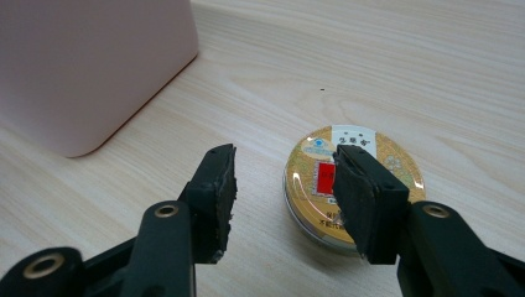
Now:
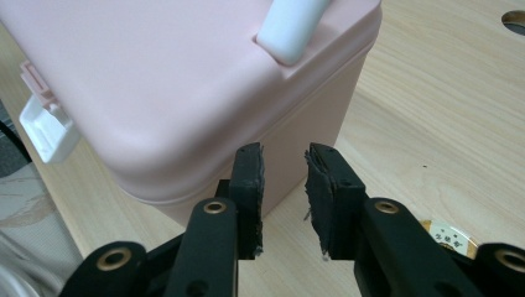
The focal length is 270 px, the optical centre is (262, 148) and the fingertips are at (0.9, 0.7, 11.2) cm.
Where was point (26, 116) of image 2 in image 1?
out of view
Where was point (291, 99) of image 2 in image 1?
out of view
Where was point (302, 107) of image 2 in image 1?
out of view
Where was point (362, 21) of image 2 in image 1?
out of view
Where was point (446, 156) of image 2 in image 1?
[342, 76]
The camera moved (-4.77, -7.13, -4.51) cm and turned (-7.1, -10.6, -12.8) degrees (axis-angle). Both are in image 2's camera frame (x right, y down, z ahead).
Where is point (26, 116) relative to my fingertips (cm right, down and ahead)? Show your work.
In image 1: out of view, so can't triangulate
Estimated depth ≈ 16.0 cm
Right of the camera = (x - centre x) * depth / focal length = (26 - 262) * 16.0 / 270 = -14.0 cm
Down from the camera = (y - centre y) * depth / focal length = (116 - 148) * 16.0 / 270 = -1.9 cm
From the fingertips = (right, down, depth) - fingertips = (-14.0, -1.9, 16.0) - (0.9, 0.7, 11.2) = (-14.9, -2.6, 4.8) cm
Would closing now pinch that exact spot? no
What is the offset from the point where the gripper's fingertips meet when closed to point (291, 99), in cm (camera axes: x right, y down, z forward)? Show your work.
In image 1: out of view, so can't triangulate
Estimated depth ≈ 9.6 cm
Right of the camera = (x - centre x) * depth / focal length = (291 - 262) * 9.6 / 270 = 1.0 cm
Down from the camera = (y - centre y) * depth / focal length = (99 - 148) * 9.6 / 270 = -1.7 cm
From the fingertips = (right, down, depth) - fingertips = (1.0, -1.7, 9.6) - (0.9, 0.7, 11.2) = (0.1, -2.4, -1.6) cm
Would closing now pinch that exact spot? no
